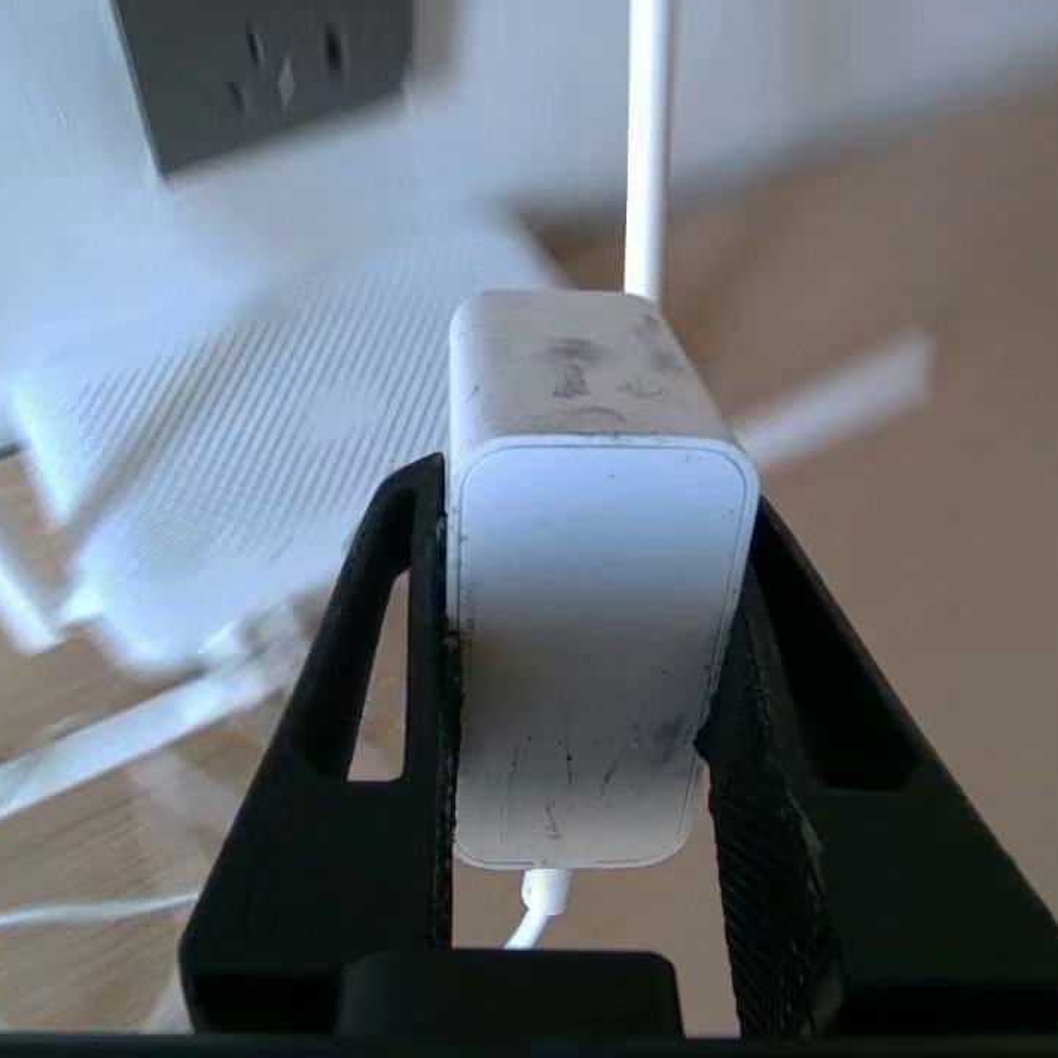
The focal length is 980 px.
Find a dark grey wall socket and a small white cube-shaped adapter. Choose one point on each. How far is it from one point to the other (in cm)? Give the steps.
Dark grey wall socket: at (255, 58), depth ≈ 27.8 cm
Small white cube-shaped adapter: at (606, 487), depth ≈ 9.0 cm
Offset across the image ≈ 15.2 cm
Depth offset = 27.8 - 9.0 = 18.8 cm
Straight-line distance = √(offset across the image² + depth offset²) = √(15.2² + 18.8²) = 24.2 cm
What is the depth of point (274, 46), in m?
0.277
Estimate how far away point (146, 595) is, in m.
0.301
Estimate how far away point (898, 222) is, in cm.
44.6
